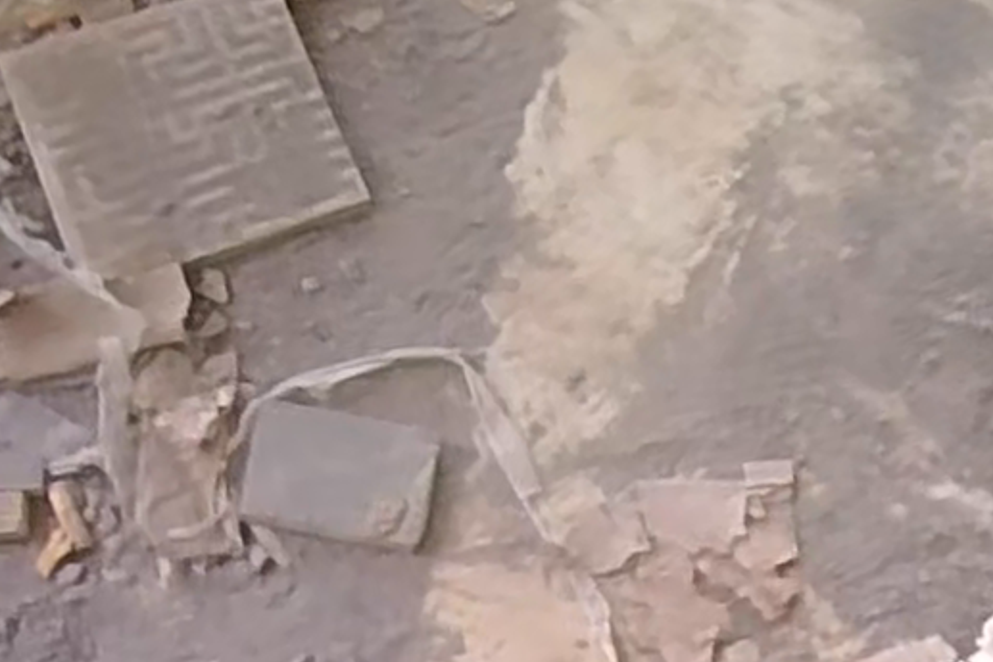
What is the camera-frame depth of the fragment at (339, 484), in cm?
64.3
